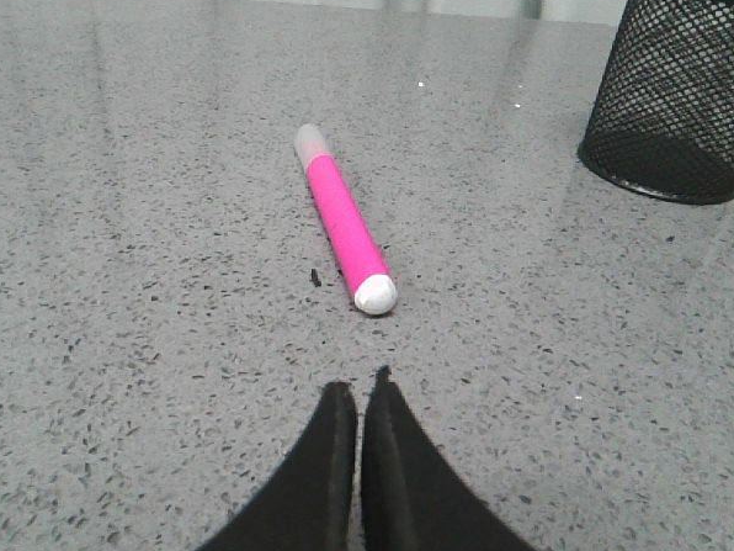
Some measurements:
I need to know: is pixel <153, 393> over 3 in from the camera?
Yes.
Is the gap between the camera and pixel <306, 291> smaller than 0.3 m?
Yes.
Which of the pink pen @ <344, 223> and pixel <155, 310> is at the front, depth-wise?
Pixel <155, 310>.
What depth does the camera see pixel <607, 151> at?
316 mm.
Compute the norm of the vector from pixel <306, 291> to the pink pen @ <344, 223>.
33 mm.
